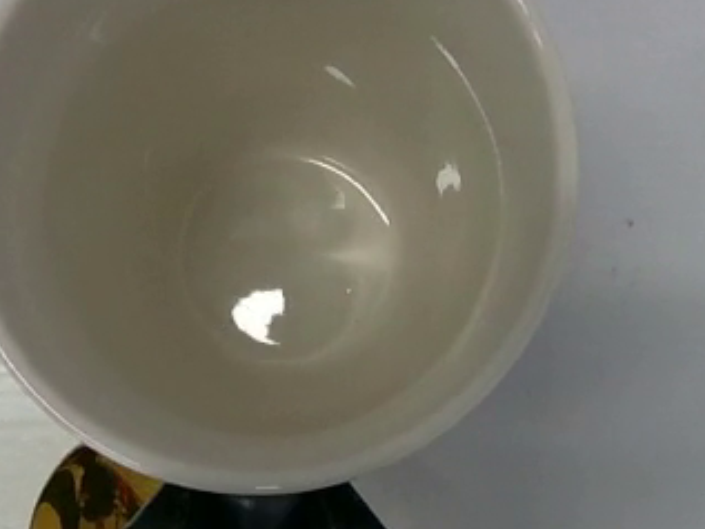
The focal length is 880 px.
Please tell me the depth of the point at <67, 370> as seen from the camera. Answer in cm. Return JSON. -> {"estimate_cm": 11.3}
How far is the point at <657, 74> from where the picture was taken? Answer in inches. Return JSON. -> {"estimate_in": 8.9}
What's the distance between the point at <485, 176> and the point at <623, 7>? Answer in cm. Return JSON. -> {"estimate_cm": 11.8}
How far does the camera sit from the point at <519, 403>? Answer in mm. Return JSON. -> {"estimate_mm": 214}
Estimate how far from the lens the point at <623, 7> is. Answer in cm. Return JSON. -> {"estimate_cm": 22.6}
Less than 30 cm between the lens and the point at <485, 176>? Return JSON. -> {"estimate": true}
